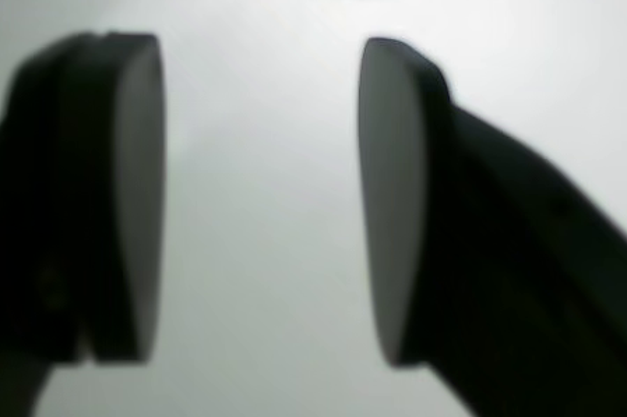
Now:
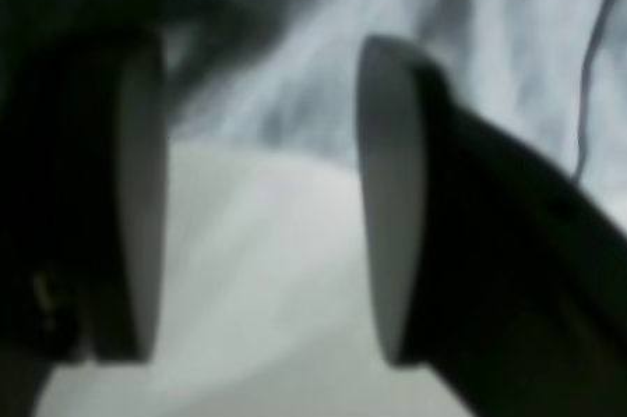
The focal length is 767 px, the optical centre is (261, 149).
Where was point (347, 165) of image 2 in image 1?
out of view
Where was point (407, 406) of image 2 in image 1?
[346, 229]
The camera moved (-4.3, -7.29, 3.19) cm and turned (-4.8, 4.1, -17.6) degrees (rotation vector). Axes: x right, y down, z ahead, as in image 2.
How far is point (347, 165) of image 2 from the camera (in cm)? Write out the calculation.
Same point in image 1: out of view, so can't triangulate
Depth by eye ≈ 16.1 cm
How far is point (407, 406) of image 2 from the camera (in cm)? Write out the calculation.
Same point in image 1: (346, 229)
Lens distortion: small
With the camera's turn undone = (346, 229) rotated by (4.8, -4.1, 17.6) degrees = (273, 179)
Shift in y = 179 - 406 = -227 px
Pixels from centre = 179 - 149 = 30 px
Depth = (focal length * move down - pixels from centre * move ahead) / shift = (767 * (-7.29) - 30 * 3.19) / (-227) = (-5591.43 - 95.7) / (-227) = -5687.13 / (-227) = 25.1 cm
